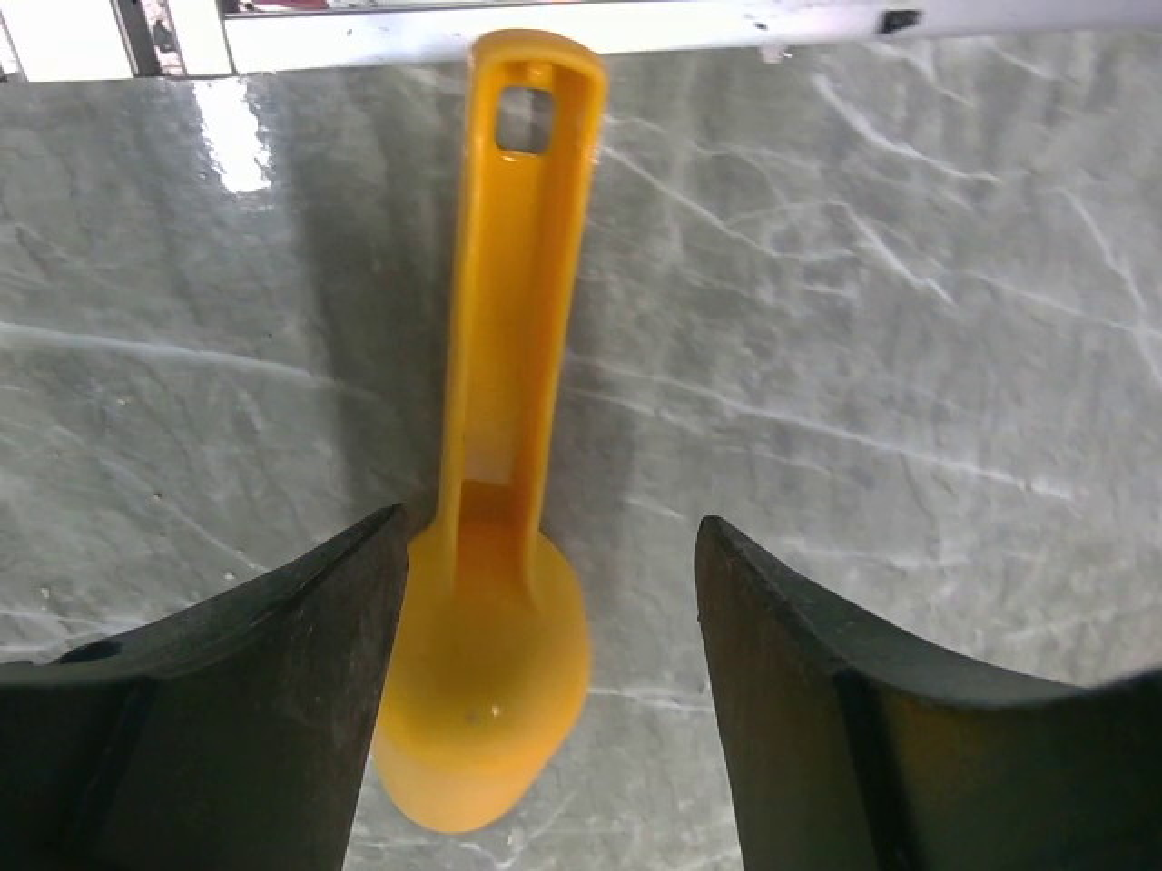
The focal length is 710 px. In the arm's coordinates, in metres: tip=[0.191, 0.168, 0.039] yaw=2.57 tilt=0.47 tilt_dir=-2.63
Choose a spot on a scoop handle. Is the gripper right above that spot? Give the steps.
Scoop handle: pixel (521, 200)
Spot straight below the gripper: (534, 477)
Gap right in the picture: about 0.000 m
Gap up in the picture: about 0.062 m
Picture right, in the arm's axes = (cos(yaw), sin(yaw)) = (cos(2.57), sin(2.57)) = (-0.841, 0.541)
Picture up, in the arm's axes = (-sin(yaw), cos(yaw)) = (-0.541, -0.841)
Move = gap right * picture right + gap up * picture up = 0.000 * (-0.841, 0.541) + 0.062 * (-0.541, -0.841) = (-0.034, -0.052) m
Goal = tip + move = (0.191, 0.168) + (-0.034, -0.052) = (0.157, 0.116) m
Length of the move = sqrt((-0.034)^2 + (-0.052)^2) = 0.062 m
Lined up (within 0.02 m)? 0.062 >= 0.02, so no
